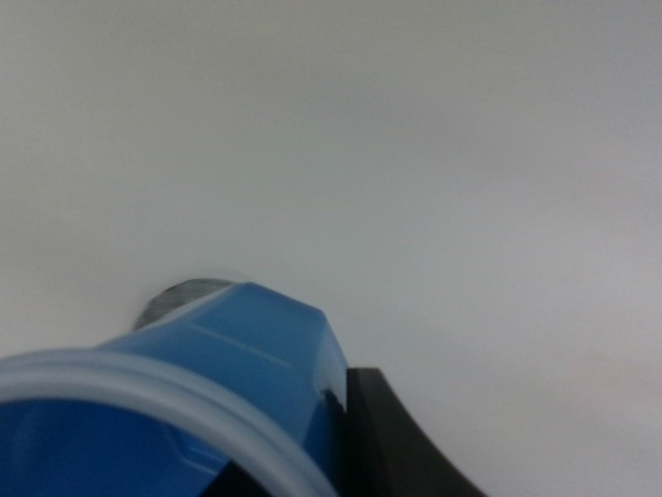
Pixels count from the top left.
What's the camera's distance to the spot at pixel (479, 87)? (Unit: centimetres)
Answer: Roughly 30.8 cm from the viewpoint.
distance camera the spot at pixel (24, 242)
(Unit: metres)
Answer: Looks like 0.343 m.
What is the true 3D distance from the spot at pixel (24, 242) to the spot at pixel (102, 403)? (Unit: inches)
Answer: My estimate is 8.7 in.
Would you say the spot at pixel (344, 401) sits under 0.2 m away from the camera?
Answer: no
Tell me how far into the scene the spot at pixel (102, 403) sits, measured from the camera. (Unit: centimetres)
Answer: Close to 15.8 cm.
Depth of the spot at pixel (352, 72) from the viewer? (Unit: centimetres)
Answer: I'd say 32.0 cm.
